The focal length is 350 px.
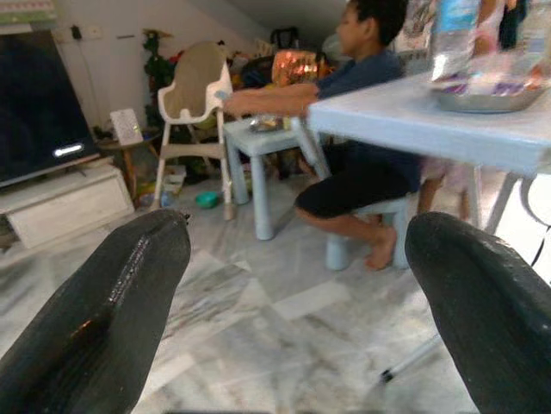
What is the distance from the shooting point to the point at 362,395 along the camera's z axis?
0.933 m

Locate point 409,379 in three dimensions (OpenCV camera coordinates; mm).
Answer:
(361, 472, 955)

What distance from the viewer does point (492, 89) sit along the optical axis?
488 millimetres

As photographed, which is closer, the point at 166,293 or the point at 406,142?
the point at 166,293

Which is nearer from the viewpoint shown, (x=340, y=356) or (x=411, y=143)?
(x=411, y=143)

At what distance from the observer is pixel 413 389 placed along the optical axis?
92.9 centimetres

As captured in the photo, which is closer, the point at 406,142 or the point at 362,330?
the point at 406,142

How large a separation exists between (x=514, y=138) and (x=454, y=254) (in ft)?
1.348

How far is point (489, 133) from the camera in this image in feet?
1.397

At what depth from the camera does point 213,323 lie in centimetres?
122.8

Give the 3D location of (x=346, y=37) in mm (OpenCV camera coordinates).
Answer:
(217, -534, 1097)

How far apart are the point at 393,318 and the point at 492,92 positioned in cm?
85.1

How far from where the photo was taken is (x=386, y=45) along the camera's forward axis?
43.11 inches

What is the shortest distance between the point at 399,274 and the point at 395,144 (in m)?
0.917

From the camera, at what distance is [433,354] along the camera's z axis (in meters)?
1.012

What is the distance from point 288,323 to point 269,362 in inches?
6.21

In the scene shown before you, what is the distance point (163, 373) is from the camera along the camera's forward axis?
106.9 centimetres
